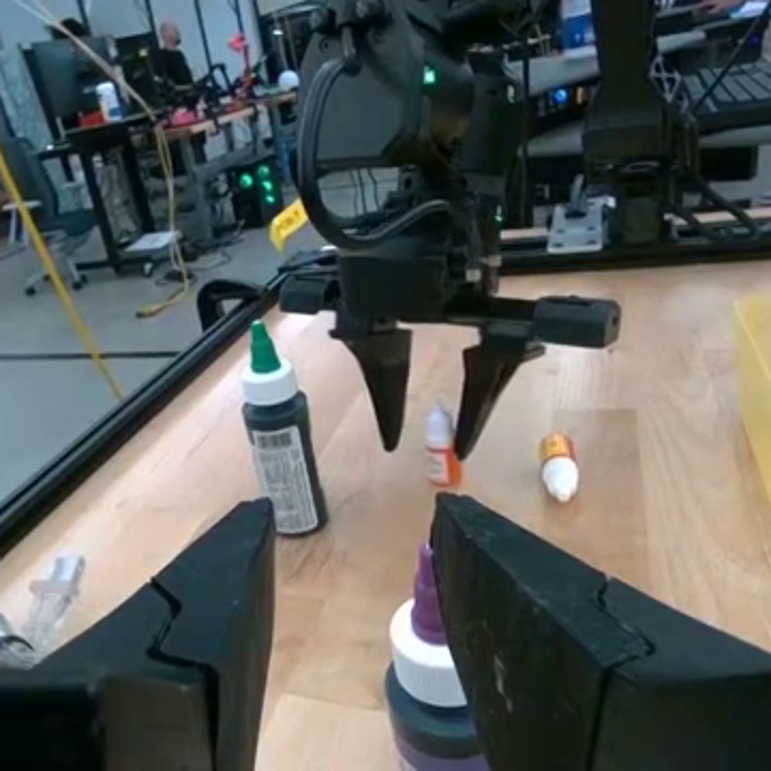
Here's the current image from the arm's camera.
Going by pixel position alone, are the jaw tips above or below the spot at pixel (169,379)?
Below
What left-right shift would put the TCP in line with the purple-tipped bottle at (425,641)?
Right by 3.3 centimeters
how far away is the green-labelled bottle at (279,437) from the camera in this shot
35.9 centimeters
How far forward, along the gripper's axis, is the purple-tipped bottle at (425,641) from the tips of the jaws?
7.8 centimeters
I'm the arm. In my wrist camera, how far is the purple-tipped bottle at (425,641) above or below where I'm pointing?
Down by 9.0 centimeters
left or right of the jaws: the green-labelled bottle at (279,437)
Left
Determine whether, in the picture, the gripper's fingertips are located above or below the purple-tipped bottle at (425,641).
Above
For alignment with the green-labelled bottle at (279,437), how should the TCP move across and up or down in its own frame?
Left by 1.3 centimeters, down by 8.9 centimeters
